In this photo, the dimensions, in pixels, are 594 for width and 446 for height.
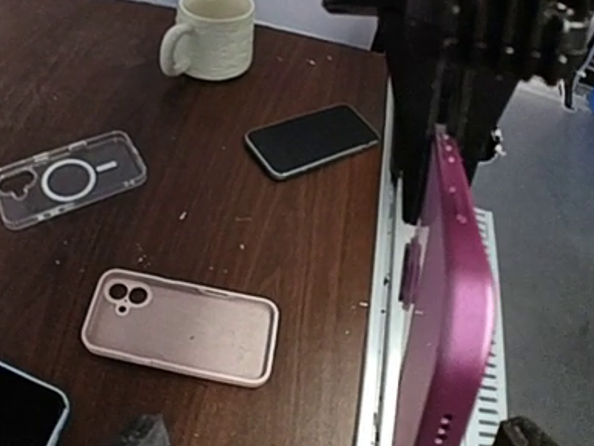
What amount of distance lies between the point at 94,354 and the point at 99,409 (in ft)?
0.152

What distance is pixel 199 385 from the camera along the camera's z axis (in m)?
0.384

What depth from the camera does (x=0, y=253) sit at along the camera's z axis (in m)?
0.419

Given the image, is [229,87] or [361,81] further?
[361,81]

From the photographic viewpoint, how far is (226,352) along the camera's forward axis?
40.1 cm

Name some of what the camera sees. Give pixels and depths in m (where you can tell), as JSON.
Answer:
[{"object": "cream mug", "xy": [212, 33], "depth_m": 0.560}, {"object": "black phone", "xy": [312, 139], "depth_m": 0.568}, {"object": "clear case", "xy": [68, 178]}, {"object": "pink phone case", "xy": [181, 327], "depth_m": 0.407}, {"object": "brown table", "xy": [50, 87], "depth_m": 0.563}, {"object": "magenta phone", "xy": [443, 318], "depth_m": 0.075}]

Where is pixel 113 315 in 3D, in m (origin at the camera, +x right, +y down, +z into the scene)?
(-0.150, 0.077, 0.405)

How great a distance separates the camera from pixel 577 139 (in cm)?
66.5

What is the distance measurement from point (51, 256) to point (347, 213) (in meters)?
0.285

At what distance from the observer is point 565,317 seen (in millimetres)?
470

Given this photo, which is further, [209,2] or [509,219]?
[209,2]

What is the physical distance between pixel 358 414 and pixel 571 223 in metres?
0.355

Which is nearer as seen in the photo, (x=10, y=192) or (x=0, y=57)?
(x=10, y=192)

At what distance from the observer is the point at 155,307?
41.5cm

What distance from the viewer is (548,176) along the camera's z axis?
0.602 metres

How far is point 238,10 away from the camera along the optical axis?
1.983 feet

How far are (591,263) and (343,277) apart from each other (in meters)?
0.292

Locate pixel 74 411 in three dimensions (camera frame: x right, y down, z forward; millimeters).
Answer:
(-167, 143, 352)
